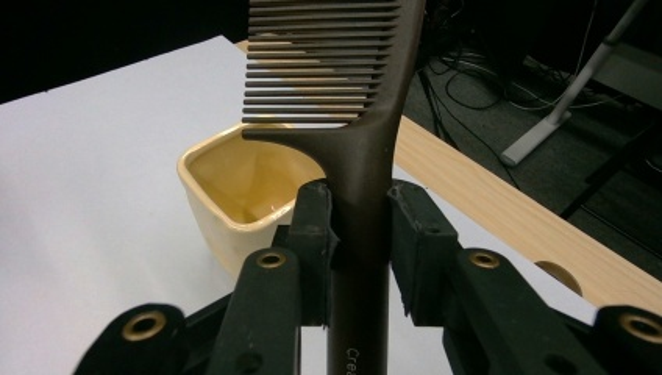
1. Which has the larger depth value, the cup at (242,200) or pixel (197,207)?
cup at (242,200)
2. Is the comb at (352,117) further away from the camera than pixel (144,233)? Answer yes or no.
No.
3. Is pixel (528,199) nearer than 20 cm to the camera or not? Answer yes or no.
No.
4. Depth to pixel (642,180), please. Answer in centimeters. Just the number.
128.3
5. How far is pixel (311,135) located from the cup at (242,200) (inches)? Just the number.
8.6
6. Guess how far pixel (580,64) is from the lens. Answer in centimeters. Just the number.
141.6
